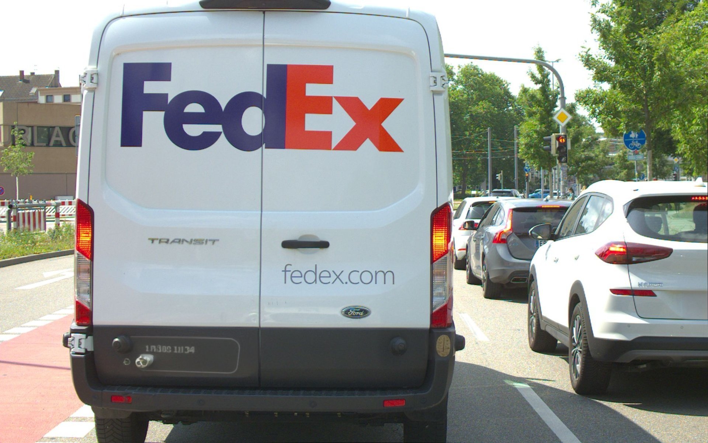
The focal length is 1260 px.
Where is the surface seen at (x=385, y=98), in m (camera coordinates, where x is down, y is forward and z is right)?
(-0.59, 6.32, 0.17)

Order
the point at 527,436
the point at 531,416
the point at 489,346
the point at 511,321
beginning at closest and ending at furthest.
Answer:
the point at 527,436 < the point at 531,416 < the point at 489,346 < the point at 511,321

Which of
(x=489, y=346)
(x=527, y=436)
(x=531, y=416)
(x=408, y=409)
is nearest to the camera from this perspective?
(x=408, y=409)

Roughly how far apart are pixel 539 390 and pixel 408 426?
10.6 ft

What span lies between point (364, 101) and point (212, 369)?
1.52 metres

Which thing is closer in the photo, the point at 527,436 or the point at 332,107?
the point at 332,107

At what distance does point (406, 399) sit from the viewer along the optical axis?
6.19 metres

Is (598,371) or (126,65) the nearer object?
(126,65)

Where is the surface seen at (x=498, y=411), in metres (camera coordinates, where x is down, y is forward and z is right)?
(1.37, 9.01, 1.05)

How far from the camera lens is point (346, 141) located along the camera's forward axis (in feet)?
20.6

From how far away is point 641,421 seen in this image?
28.6 ft

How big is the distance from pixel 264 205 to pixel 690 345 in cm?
390

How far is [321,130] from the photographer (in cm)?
630

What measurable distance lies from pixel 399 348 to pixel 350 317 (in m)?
0.29

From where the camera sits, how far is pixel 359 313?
6218 mm

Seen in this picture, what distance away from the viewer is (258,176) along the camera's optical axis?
247 inches

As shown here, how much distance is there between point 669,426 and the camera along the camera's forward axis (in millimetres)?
8594

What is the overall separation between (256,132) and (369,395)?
1.40 meters

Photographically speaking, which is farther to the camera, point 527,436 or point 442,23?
point 527,436

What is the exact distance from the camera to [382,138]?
6.29 metres

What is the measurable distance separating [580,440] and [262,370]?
2.64 m

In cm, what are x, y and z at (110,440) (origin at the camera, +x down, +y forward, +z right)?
(122, 693, -133)

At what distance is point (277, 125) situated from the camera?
6264mm
